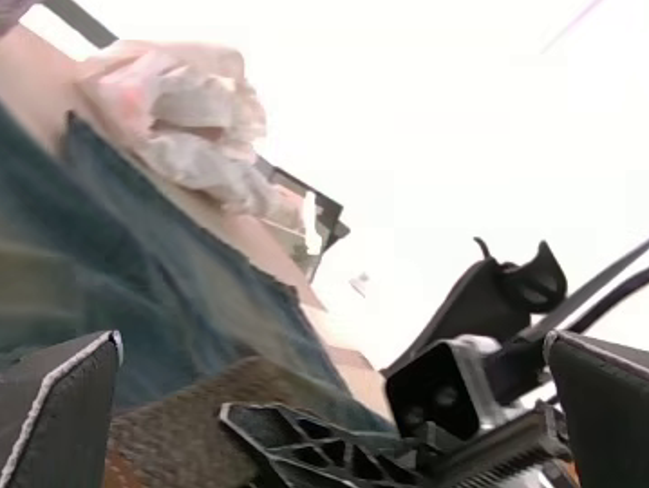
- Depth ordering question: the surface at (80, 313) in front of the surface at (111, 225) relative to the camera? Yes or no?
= Yes
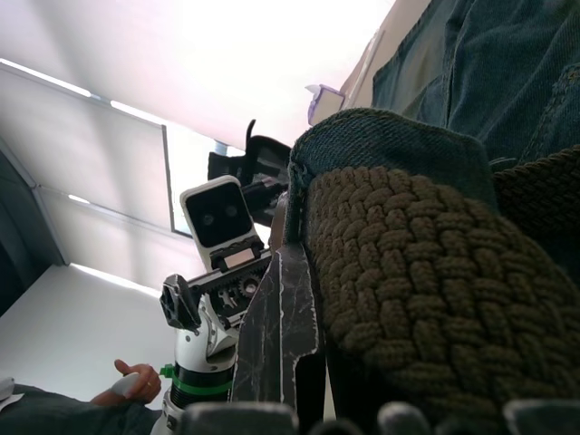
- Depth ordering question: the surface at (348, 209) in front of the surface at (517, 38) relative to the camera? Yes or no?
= Yes
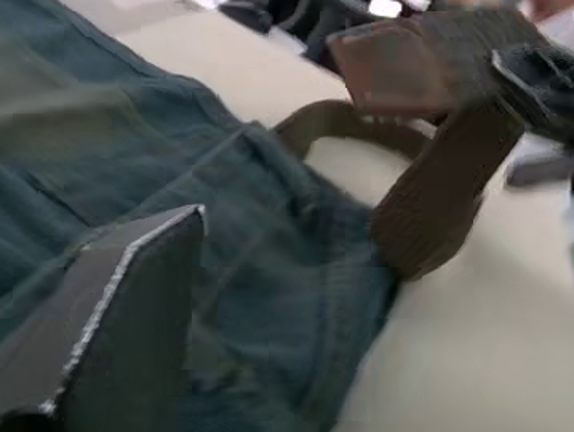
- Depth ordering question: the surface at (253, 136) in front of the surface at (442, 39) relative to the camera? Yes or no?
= No
